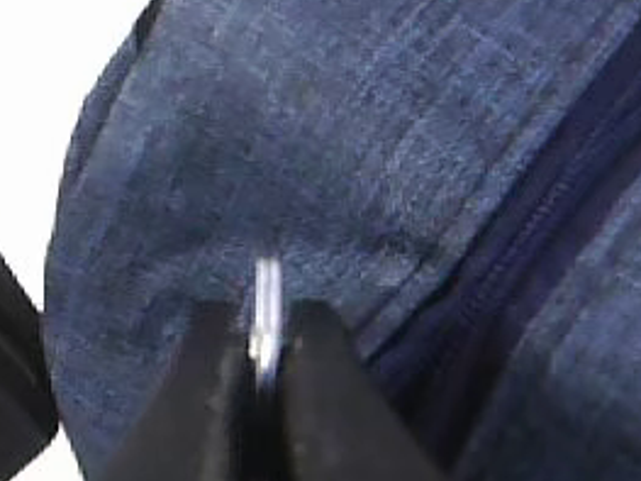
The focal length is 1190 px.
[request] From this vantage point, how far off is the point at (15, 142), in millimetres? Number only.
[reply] 375
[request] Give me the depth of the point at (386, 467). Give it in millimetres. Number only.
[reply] 88
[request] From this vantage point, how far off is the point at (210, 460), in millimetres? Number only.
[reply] 88
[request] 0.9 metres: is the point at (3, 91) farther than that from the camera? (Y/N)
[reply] N
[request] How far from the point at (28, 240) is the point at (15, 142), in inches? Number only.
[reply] 1.4
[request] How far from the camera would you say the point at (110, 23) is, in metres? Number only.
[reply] 0.388
